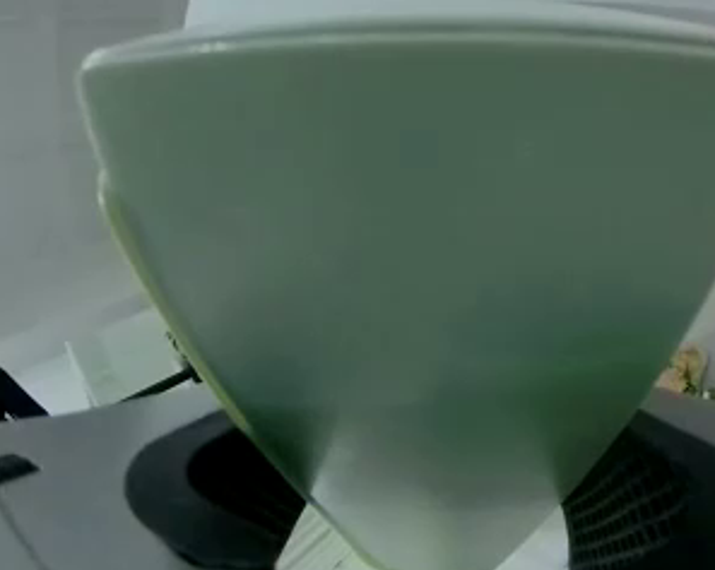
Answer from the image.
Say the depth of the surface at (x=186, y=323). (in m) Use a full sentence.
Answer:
The surface at (x=186, y=323) appears at a camera distance of 0.057 m.
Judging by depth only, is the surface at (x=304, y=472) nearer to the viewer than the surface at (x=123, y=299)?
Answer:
yep
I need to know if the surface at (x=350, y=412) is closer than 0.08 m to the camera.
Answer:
yep
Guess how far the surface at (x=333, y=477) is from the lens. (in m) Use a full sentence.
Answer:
The estimated depth of the surface at (x=333, y=477) from the camera is 0.080 m.
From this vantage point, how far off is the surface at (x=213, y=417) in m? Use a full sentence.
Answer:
Relative to the camera, the surface at (x=213, y=417) sits at a depth of 0.070 m.
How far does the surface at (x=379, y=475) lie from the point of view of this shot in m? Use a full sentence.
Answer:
The camera sees the surface at (x=379, y=475) at a depth of 0.077 m.
